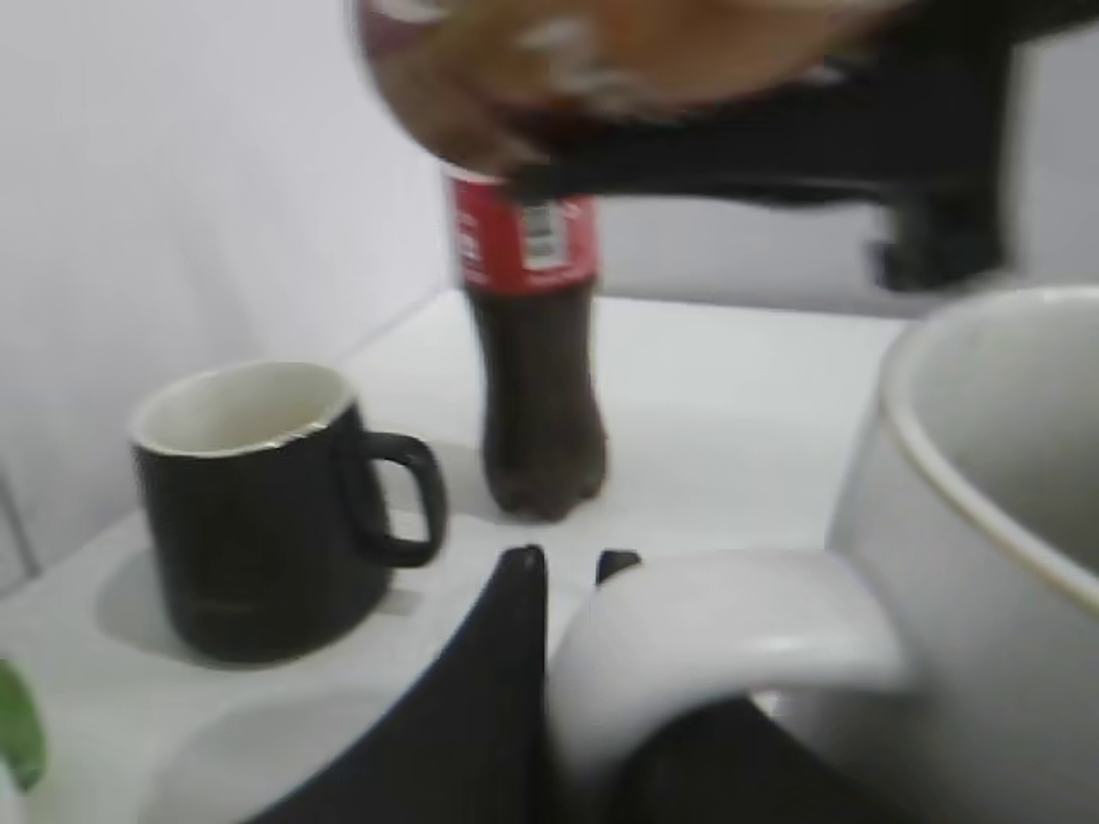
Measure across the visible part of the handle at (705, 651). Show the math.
True size: about 3.0 cm
Endpoints: (548, 710), (868, 591)
Apparent size = sqrt((868 - 548)^2 + (710 - 591)^2) = 341 px
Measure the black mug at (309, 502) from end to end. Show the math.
True size: about 10.3 cm
Endpoints: (152, 535), (440, 475)
Apparent size = sqrt((440 - 152)^2 + (535 - 475)^2) = 294 px
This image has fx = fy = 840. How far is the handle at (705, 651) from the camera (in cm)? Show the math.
Depth = focal length * true size / apparent size = 840 * 3.0 / 341 = 7.4 cm
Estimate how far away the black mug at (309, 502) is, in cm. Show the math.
Depth = focal length * true size / apparent size = 840 * 10.3 / 294 = 29.4 cm
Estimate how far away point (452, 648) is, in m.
0.09
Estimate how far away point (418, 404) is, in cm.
50.2
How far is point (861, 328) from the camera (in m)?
0.58
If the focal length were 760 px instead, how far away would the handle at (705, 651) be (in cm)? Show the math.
Depth = focal length * true size / apparent size = 760 * 3.0 / 341 = 6.7 cm
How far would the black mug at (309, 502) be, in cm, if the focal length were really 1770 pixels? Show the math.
Depth = focal length * true size / apparent size = 1770 * 10.3 / 294 = 62.0 cm
